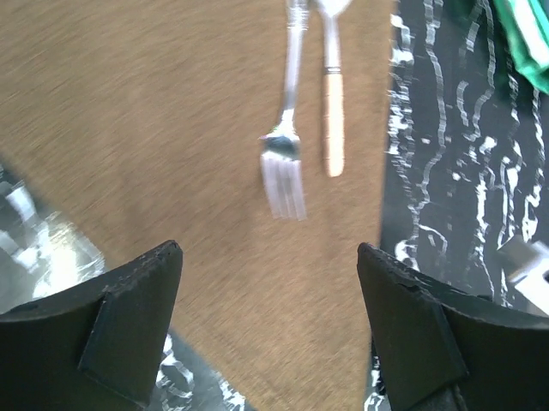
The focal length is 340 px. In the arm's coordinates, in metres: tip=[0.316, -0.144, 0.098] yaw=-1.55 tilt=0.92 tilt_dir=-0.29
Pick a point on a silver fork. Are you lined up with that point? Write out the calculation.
Silver fork: at (280, 162)
Spot straight below the gripper: (225, 235)
Gap right in the picture ≈ 0.040 m
Gap up in the picture ≈ 0.053 m
Picture right, in the arm's axes = (cos(yaw), sin(yaw)) = (cos(-1.55), sin(-1.55)) = (0.021, -1.000)
Picture up, in the arm's axes = (-sin(yaw), cos(yaw)) = (1.000, 0.021)
Move = gap right · picture right + gap up · picture up = 0.040 · (0.021, -1.000) + 0.053 · (1.000, 0.021) = (0.054, -0.039) m
Target = tip + move = (0.316, -0.144) + (0.054, -0.039) = (0.370, -0.183) m
Length of the move = √(0.054² + (-0.039)²) = 0.067 m
Lined up (within 0.02 m)? 0.067 ≥ 0.02, so no
